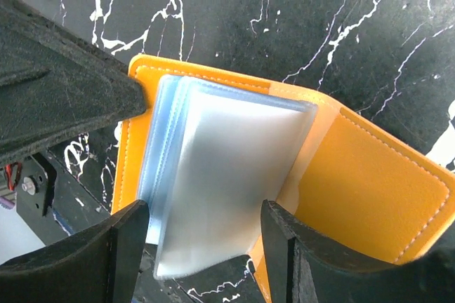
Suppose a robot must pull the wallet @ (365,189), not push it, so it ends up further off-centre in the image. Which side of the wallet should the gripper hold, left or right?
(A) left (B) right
B
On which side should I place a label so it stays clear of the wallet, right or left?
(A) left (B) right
A
